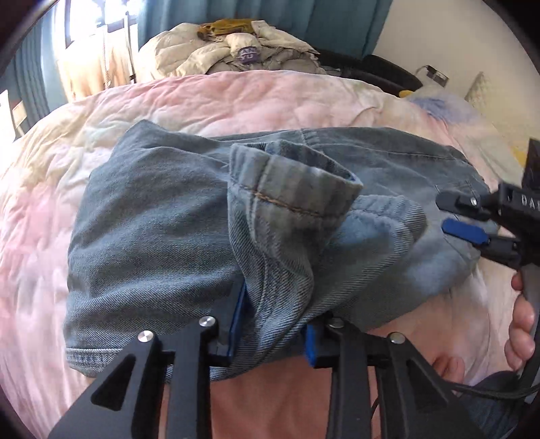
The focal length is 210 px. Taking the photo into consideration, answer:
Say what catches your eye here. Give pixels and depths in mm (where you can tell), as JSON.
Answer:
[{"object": "mustard cloth", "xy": [229, 50]}, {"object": "pink quilt", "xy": [236, 98], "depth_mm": 316}]

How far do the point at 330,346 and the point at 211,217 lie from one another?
0.10 metres

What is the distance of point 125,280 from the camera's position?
0.297 ft

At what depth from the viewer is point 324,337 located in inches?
2.89

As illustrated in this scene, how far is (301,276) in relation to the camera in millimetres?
90

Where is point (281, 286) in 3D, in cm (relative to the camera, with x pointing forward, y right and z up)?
(9.2, 0.5, -2.5)

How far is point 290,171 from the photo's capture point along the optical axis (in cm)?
7.7

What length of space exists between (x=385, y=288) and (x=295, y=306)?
0.09 meters

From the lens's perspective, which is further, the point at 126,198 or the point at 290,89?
the point at 290,89

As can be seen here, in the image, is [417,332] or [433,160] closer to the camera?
[417,332]

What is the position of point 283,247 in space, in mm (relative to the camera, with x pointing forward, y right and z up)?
(86, 6, -7)

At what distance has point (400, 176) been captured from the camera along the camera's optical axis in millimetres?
246

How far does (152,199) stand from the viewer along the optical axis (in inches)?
4.75

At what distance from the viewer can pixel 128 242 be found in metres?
0.10

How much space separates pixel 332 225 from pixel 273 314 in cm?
4.9

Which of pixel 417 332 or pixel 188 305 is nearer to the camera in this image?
pixel 188 305

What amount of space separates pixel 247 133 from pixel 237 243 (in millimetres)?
193

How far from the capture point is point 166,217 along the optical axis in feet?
0.37
